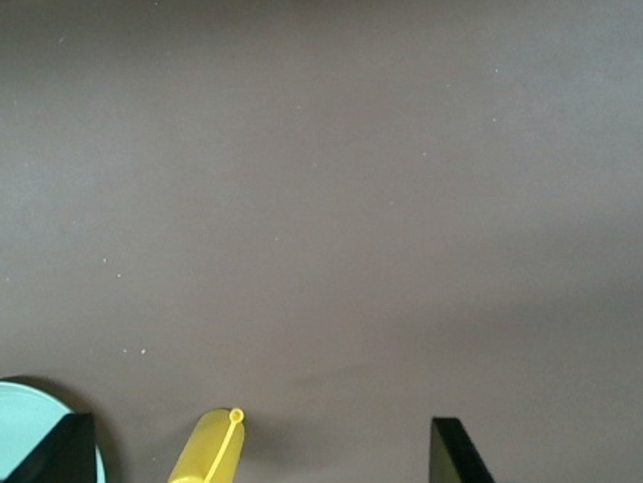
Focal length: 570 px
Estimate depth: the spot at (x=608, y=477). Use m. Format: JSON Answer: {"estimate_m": 0.563}
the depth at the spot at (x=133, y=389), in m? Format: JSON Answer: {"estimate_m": 0.552}
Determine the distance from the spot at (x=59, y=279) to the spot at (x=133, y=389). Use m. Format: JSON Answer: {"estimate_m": 0.128}
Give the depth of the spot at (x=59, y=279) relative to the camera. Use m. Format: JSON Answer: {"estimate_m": 0.542}
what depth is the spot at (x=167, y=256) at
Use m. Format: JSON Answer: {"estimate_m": 0.541}
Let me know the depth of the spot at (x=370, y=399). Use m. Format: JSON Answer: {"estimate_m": 0.554}
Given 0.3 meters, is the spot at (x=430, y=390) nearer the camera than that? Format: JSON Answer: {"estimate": false}
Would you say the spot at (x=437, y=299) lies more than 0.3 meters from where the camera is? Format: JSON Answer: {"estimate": true}
